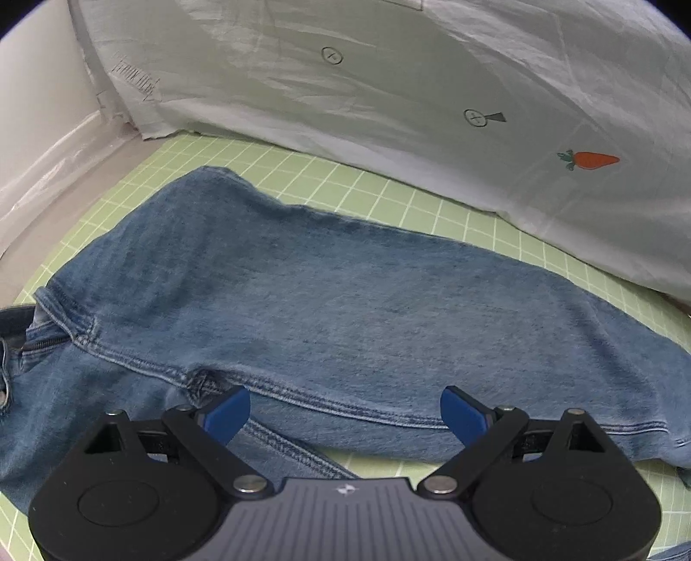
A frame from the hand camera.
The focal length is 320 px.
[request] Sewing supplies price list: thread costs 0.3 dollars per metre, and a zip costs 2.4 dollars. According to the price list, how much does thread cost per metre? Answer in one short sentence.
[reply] Thread costs 0.3 dollars per metre.
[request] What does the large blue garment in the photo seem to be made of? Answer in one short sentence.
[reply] It seems to be made of denim.
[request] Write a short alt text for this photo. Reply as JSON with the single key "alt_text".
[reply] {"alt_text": "A black gripper in front of a blue denim garment spread on a light green gridded surface, with a pale printed sheet behind it."}
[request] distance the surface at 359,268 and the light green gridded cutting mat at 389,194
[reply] Around 13.7 centimetres
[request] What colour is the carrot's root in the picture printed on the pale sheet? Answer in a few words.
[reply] Orange
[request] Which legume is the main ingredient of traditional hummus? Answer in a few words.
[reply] Chickpeas
